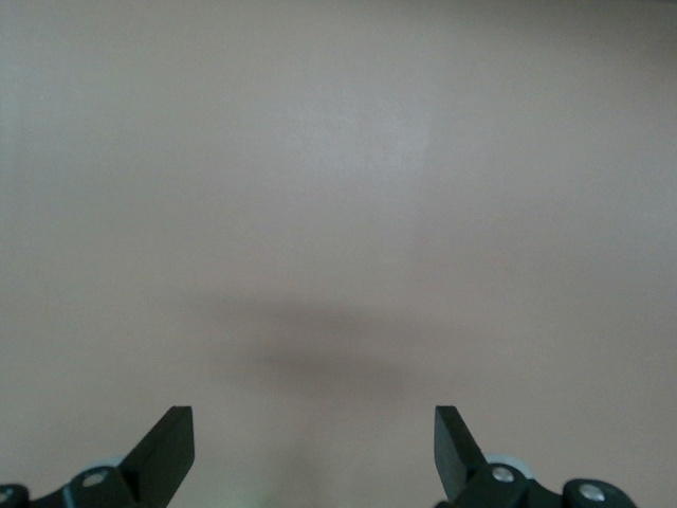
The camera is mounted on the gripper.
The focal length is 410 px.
Range to the spot at <40, 69> (cm)? Just the number. Answer: 60.1
distance the spot at <162, 207> and the spot at <461, 176>
I need it in cm. Just the number. Answer: 44.9
What's the z-distance of the spot at <461, 176> from the camera (cm)? Just the number. Answer: 59.6
